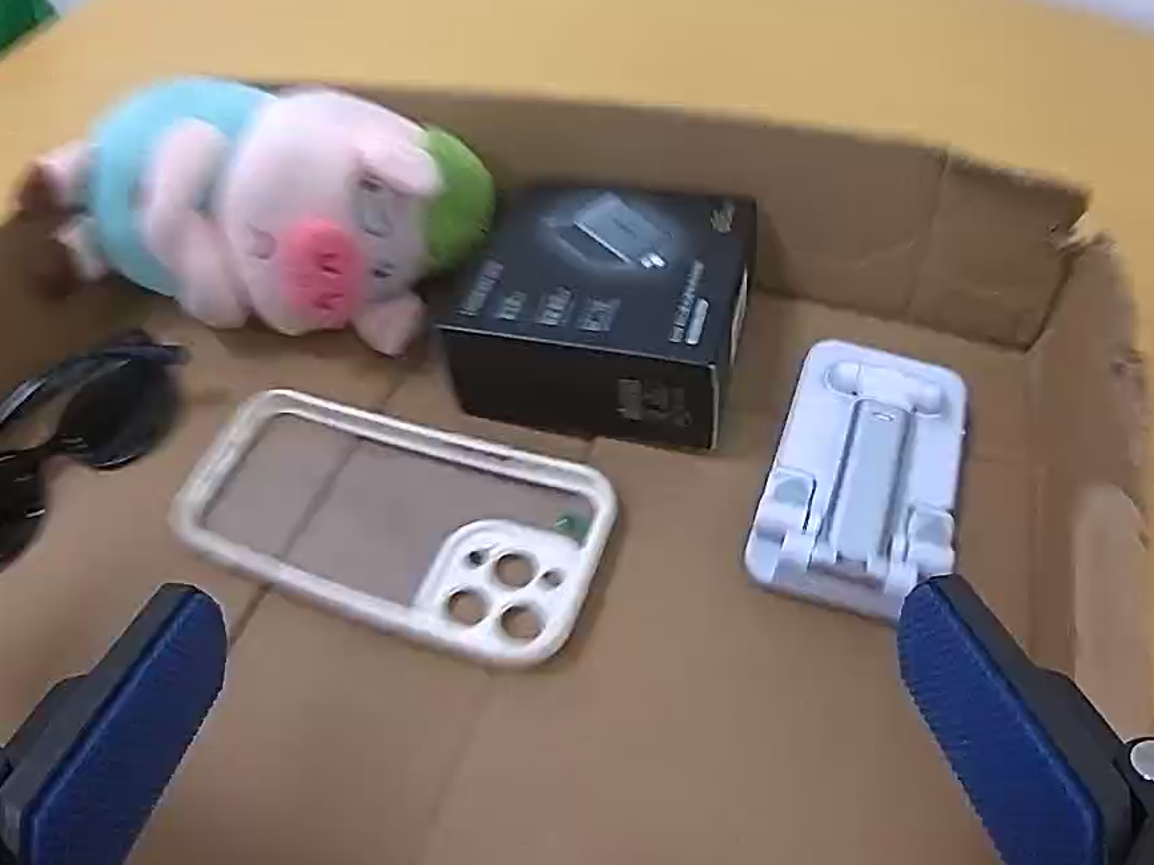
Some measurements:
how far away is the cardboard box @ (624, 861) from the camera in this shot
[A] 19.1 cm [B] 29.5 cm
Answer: [A]
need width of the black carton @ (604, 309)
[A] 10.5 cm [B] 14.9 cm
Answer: [A]
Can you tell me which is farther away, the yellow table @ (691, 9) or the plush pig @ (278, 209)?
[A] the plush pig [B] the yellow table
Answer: [B]
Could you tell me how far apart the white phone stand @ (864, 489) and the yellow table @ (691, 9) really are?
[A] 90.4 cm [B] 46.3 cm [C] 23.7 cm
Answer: [B]
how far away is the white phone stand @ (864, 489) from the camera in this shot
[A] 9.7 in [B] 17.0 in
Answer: [A]
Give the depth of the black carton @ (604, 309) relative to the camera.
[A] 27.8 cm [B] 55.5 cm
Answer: [A]
